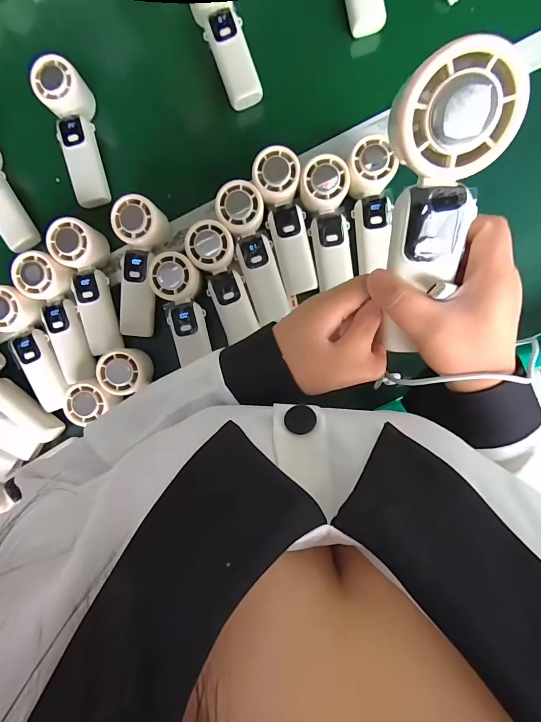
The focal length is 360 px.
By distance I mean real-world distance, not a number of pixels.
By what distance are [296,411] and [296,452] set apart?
26mm

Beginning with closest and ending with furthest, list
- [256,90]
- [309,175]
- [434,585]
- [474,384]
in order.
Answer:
[434,585]
[474,384]
[309,175]
[256,90]

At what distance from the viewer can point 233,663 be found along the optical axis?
12.5 centimetres

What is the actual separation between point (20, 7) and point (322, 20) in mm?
463

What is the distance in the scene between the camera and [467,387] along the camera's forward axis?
24.3 centimetres

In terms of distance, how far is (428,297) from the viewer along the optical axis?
22.7cm

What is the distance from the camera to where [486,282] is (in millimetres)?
220

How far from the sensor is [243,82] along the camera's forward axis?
0.467 m

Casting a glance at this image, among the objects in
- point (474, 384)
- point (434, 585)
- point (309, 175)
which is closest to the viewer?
point (434, 585)

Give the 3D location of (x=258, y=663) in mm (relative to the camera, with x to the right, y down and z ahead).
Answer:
(-5, 111, 128)

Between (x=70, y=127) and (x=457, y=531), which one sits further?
(x=70, y=127)

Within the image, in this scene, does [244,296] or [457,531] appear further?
[244,296]

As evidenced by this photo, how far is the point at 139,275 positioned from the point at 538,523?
446mm

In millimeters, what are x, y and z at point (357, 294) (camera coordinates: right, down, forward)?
(61, -46, 259)

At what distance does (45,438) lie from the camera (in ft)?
1.509

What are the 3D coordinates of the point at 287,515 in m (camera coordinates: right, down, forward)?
(0.007, 0.067, 0.155)

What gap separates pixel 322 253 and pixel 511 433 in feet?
0.941

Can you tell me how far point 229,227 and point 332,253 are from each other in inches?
4.99

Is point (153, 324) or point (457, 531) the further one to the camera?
point (153, 324)

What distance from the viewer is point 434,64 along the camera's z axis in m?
0.172

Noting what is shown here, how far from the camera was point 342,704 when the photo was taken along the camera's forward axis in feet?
0.403

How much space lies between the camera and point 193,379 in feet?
0.888

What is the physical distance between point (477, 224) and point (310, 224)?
0.826 ft
